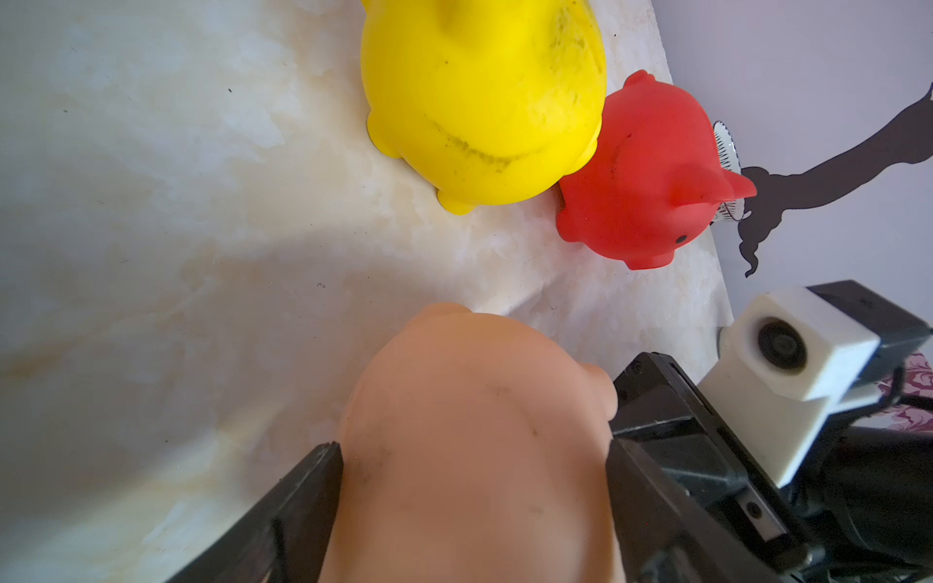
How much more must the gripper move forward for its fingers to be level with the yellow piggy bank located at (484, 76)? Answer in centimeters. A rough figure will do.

7 centimeters.

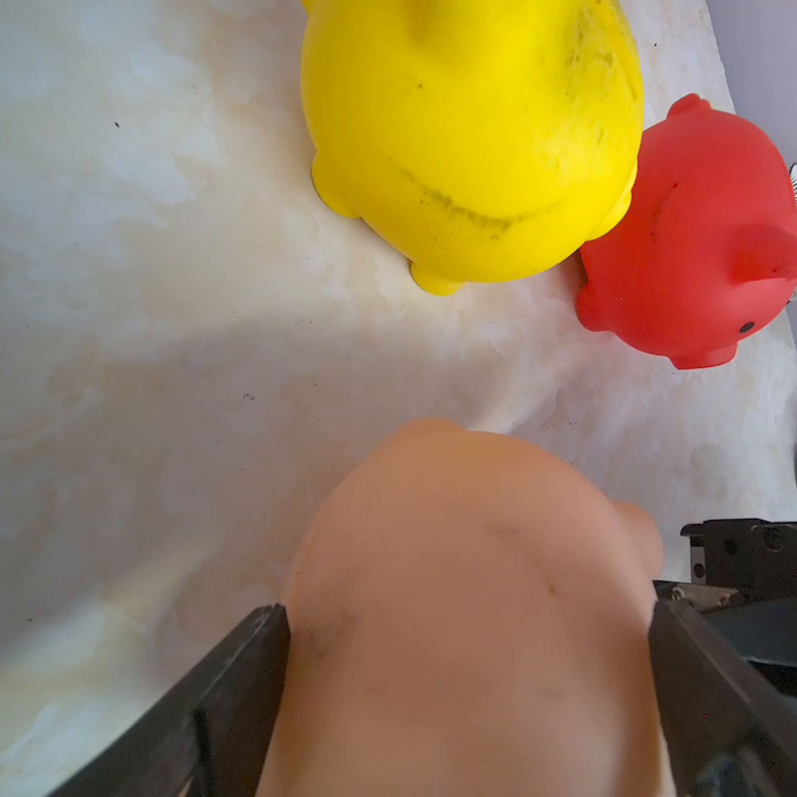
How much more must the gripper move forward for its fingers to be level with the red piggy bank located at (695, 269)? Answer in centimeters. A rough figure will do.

14 centimeters.

